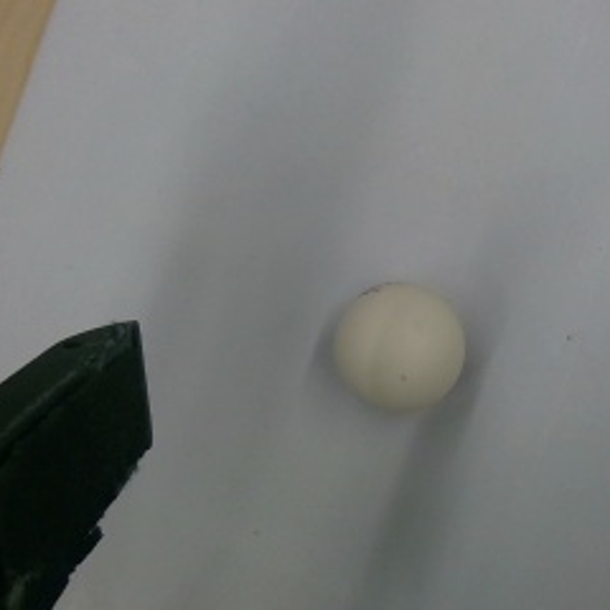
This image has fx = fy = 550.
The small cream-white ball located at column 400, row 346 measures 40 millimeters across.
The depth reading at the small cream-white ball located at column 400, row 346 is 159 millimeters.
